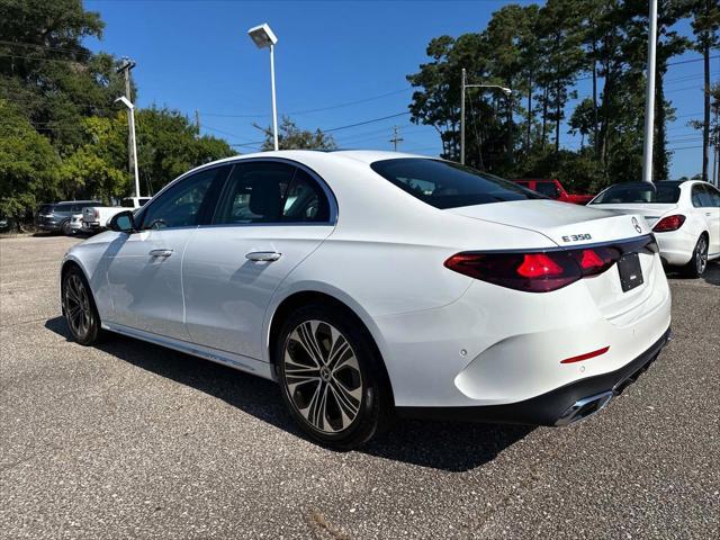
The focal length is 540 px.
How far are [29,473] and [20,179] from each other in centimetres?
2697

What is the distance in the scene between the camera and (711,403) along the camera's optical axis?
10.9 ft

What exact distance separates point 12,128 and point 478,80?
107 ft

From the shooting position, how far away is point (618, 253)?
8.16 feet

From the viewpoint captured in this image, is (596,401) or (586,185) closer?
(596,401)

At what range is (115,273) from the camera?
431 centimetres

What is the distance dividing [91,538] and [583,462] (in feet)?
7.32

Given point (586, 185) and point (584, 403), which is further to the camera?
point (586, 185)

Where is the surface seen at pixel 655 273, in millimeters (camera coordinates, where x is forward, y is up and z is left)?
(2939, -21, -1597)

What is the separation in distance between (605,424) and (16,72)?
1952 inches

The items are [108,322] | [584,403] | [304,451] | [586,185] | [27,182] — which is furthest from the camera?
[586,185]

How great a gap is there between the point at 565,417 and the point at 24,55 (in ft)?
164

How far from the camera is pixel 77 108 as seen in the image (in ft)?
129

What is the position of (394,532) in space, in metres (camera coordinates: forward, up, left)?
(2.18, -1.05, -0.14)

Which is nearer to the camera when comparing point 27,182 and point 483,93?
point 27,182

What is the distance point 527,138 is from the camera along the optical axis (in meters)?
46.1

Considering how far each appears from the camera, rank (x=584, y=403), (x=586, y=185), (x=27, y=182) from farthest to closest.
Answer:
(x=586, y=185)
(x=27, y=182)
(x=584, y=403)

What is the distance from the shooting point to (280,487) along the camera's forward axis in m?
2.53

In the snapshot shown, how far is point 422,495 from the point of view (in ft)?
7.97

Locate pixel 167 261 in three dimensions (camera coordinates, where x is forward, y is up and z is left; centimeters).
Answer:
(374, 6, 133)

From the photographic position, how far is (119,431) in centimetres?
317

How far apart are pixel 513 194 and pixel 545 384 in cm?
127

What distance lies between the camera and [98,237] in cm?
475
